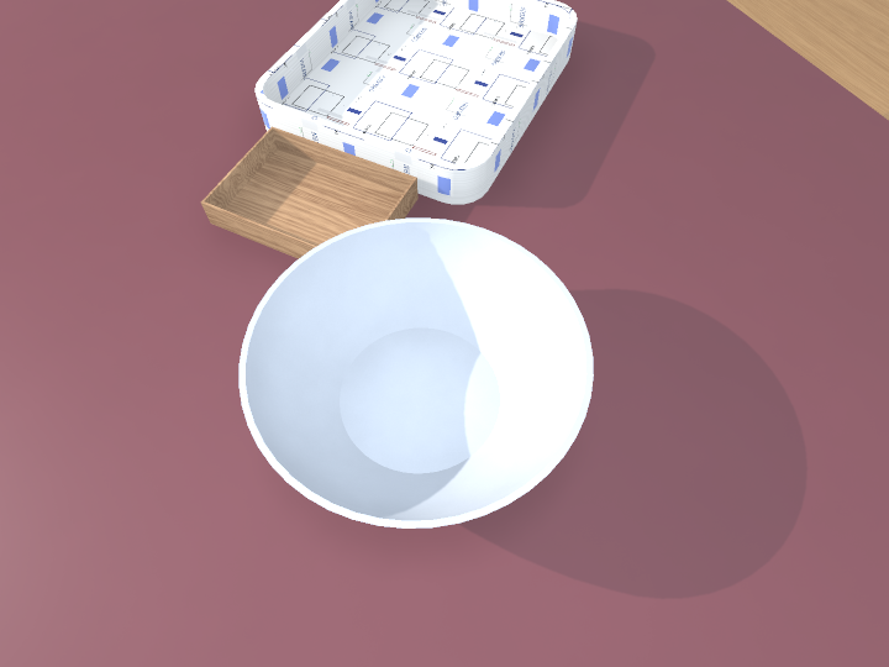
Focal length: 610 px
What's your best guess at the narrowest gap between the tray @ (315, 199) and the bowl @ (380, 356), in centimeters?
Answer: approx. 2.1 centimeters
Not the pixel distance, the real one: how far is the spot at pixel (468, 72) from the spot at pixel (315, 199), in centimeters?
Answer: approx. 18.8 centimeters
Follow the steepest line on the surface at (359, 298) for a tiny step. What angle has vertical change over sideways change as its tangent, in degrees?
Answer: approx. 48°
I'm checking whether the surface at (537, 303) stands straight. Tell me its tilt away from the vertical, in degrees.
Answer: approx. 32°
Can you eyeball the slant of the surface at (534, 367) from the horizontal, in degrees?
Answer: approx. 48°
